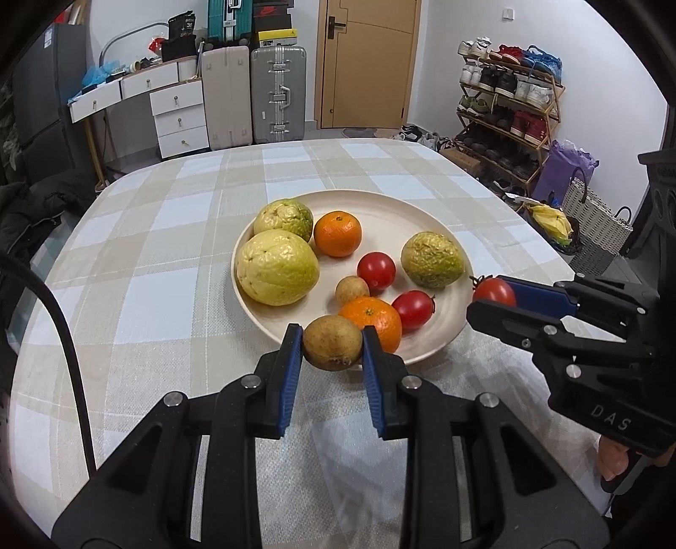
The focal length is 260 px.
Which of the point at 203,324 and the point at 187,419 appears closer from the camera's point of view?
the point at 187,419

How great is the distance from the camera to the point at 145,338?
0.18 metres

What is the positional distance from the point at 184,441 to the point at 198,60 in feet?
5.92

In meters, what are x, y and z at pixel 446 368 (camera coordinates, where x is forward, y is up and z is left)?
(0.183, -0.083, -0.092)

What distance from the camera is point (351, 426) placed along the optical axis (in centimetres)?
15.1

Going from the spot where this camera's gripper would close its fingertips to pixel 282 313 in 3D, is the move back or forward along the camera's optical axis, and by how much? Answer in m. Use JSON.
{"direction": "forward", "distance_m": 0.079}

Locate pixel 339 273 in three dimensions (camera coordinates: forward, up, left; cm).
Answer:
(24.8, -0.7, -0.7)

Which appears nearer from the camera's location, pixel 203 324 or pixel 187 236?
pixel 203 324

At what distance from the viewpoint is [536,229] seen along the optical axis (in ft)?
2.40

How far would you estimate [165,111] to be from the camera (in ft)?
3.80

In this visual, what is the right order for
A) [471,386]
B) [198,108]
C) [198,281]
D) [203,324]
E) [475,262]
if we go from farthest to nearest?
[198,108], [475,262], [198,281], [203,324], [471,386]

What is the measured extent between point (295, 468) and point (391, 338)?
0.353 ft

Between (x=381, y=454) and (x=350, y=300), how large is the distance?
11.7 cm

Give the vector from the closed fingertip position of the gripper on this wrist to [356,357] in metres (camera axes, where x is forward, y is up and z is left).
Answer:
(-0.015, -0.008, -0.012)

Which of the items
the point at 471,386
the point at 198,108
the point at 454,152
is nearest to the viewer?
the point at 471,386

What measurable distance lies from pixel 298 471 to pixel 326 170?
41.0 cm

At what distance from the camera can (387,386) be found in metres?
0.08

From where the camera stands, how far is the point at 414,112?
2.01 m

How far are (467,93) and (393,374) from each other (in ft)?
7.07

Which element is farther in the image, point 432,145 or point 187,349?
point 432,145

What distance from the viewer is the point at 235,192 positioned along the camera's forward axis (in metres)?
0.36

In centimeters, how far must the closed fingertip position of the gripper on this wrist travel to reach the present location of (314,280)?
7.5

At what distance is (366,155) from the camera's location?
48.3 cm

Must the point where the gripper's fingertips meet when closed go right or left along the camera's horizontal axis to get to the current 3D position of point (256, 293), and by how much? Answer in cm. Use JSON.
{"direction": "left", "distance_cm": 5.5}

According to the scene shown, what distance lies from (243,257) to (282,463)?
0.484 ft

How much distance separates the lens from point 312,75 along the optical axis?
154.2cm

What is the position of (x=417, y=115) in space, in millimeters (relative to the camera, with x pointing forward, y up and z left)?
(2001, 1373, -785)
